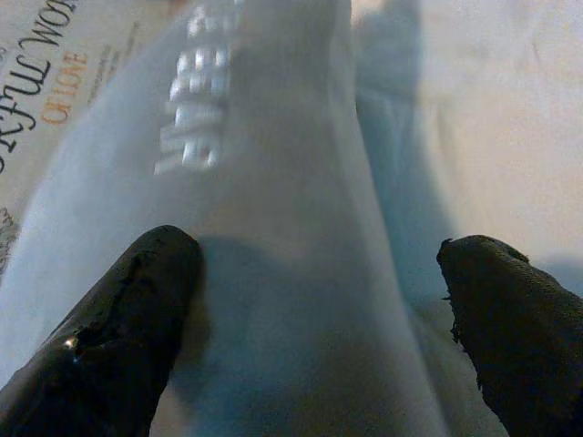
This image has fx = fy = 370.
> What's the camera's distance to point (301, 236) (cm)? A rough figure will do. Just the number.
11
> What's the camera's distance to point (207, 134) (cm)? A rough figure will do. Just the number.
13
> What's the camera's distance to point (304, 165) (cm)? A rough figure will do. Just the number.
13
